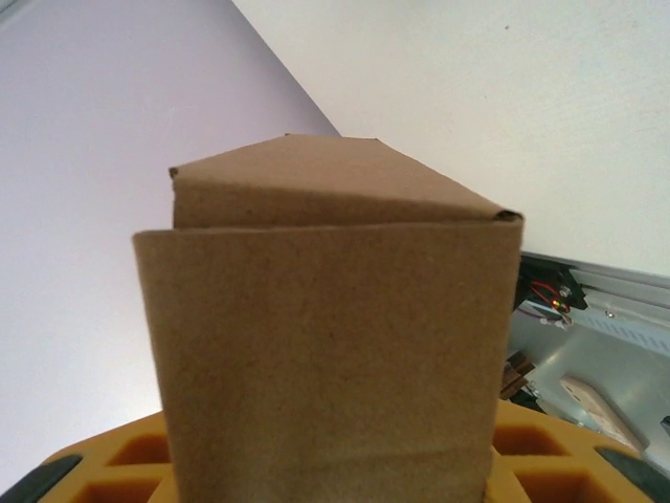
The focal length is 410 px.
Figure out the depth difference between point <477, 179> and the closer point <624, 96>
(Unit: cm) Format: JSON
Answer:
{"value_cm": 20.4}
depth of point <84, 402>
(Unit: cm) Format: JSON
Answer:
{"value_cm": 65.8}
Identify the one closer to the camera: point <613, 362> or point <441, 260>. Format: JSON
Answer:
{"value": "point <441, 260>"}
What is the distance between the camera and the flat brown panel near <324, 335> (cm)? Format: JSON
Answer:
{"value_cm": 5.1}
